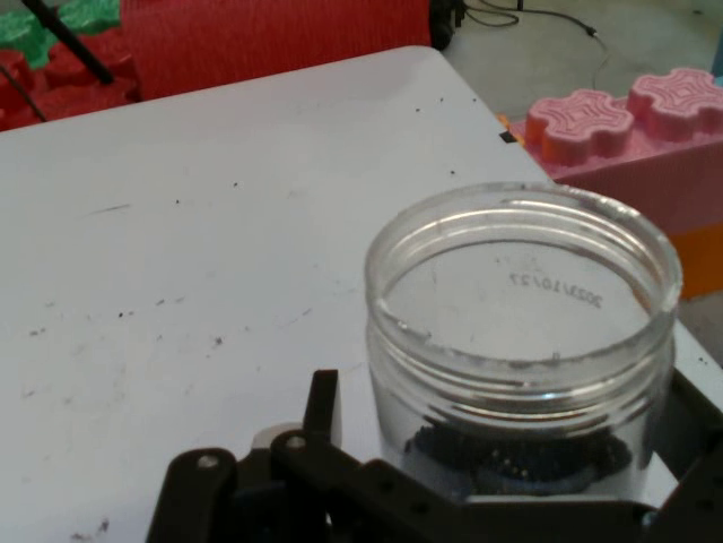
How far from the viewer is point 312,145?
1.776ft

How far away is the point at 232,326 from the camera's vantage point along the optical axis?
1.302 ft

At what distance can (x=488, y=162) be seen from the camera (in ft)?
1.62

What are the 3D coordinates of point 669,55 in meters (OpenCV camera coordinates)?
(0.786, -0.553, 1.759)

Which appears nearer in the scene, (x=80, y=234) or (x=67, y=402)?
(x=67, y=402)

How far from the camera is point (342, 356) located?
1.211 ft

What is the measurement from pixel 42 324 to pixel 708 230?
0.96 metres

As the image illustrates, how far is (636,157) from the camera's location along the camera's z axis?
2.992ft

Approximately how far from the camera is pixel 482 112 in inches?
21.53

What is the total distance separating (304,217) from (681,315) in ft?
2.85

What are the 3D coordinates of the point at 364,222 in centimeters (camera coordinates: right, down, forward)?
(0.2, -3.4, 45.8)

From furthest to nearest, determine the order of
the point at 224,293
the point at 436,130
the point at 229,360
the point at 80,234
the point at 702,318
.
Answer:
the point at 702,318, the point at 436,130, the point at 80,234, the point at 224,293, the point at 229,360

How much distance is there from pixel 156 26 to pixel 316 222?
31.2 cm

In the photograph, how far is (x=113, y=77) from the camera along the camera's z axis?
0.79 meters

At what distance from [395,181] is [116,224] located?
20.1 cm

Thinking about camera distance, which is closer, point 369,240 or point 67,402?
point 67,402

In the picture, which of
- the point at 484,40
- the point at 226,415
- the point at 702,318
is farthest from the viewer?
the point at 484,40

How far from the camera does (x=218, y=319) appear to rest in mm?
403

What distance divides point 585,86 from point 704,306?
0.76 m

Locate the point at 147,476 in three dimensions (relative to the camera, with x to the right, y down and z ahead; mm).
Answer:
(-101, 97, 327)

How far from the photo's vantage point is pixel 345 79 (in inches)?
24.44

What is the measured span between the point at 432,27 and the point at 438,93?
1.46 m
